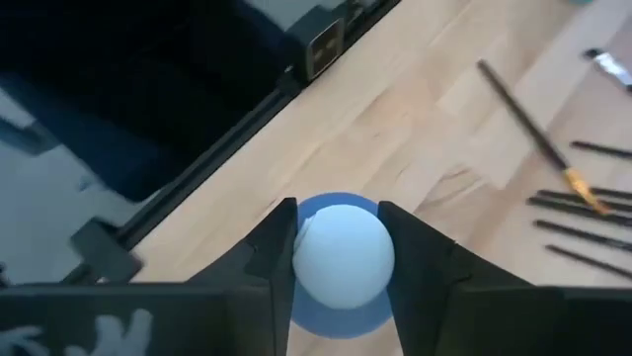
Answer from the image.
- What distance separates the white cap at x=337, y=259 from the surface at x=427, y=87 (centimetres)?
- around 27.3 centimetres
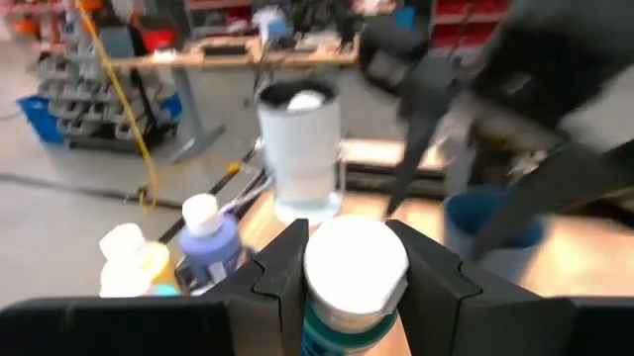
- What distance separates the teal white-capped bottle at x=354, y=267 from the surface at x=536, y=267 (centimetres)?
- around 39.7 centimetres
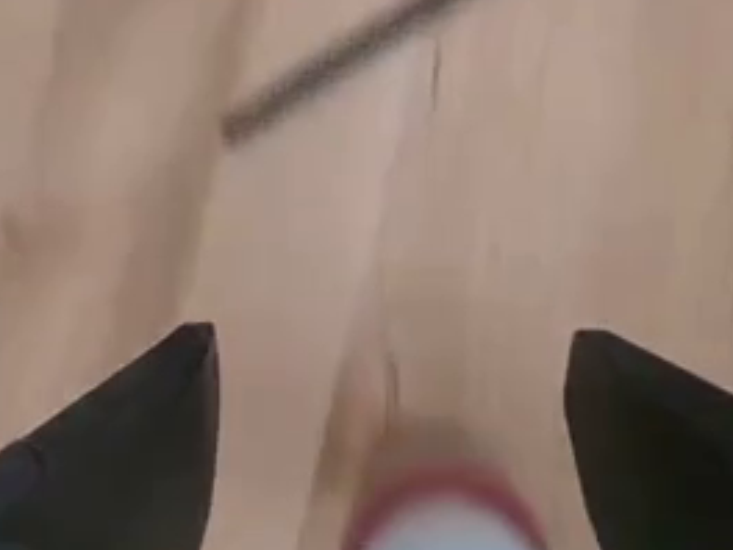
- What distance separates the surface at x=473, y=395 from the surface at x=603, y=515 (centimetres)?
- around 11.8 centimetres
